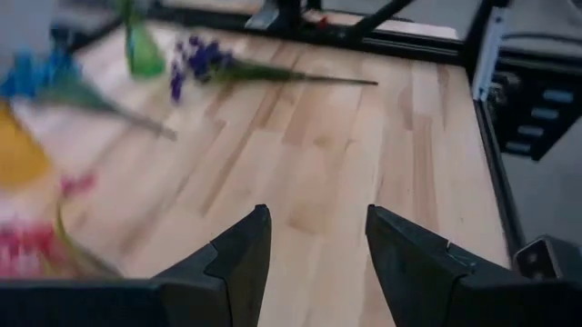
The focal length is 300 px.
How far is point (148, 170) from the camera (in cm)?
37.0
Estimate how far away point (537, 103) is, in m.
0.562
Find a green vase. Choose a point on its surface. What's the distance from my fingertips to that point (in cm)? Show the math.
Where the fingertips would meet: at (320, 217), depth: about 11.0 cm
Green vase: at (146, 62), depth: about 50.5 cm
Ahead = object depth - fingertip depth = 50.5 - 11.0 = 39.5 cm
Right of the fingertips: about -26.3 cm
Down from the fingertips: about -19.9 cm
Distance = sqrt(ahead^2 + right^2 + down^2) = sqrt(39.5^2 + (-26.3)^2 + (-19.9)^2) = 51.5 cm
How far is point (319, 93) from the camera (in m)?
0.491
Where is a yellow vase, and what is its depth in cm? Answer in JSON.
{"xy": [25, 162], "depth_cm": 33.9}
